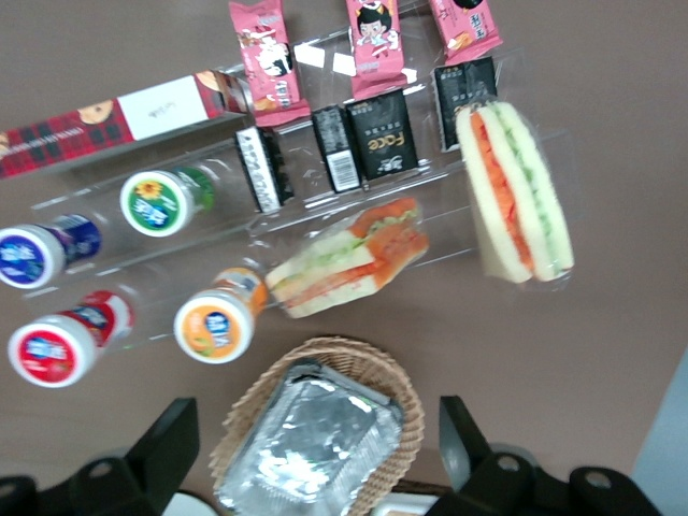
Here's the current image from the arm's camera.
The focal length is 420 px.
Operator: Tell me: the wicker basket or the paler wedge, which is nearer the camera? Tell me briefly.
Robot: The paler wedge is closer to the camera.
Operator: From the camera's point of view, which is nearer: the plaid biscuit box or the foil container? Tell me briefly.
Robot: The plaid biscuit box is in front.
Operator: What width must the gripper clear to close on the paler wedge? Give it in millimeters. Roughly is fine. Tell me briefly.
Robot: That'd be about 53 millimeters.
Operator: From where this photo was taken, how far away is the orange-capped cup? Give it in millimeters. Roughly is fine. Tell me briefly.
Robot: About 304 millimeters from the camera.
